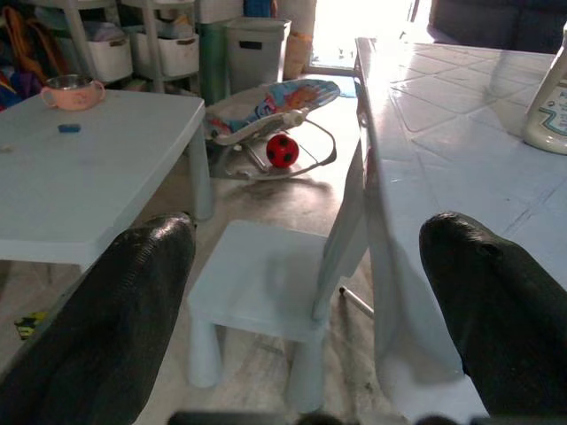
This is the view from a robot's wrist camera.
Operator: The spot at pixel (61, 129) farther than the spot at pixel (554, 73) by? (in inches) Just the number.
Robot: 22.8
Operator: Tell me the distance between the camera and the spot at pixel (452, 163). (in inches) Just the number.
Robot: 10.8
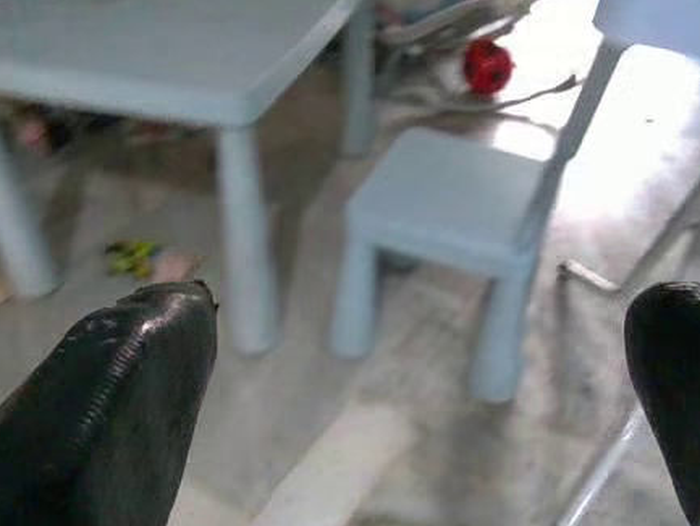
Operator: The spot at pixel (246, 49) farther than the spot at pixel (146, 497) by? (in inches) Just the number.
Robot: 33.3
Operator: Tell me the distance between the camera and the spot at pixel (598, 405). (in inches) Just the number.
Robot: 39.8
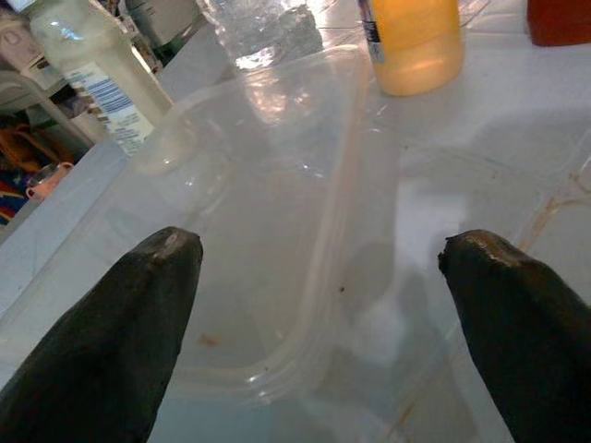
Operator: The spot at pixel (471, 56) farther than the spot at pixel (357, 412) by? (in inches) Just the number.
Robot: 4.9
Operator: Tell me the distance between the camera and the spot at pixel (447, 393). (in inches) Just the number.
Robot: 4.3
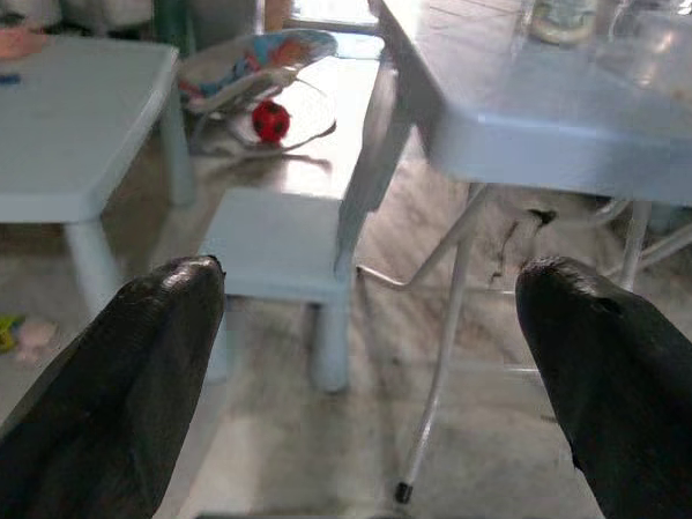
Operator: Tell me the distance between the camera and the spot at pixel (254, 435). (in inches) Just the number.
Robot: 34.3
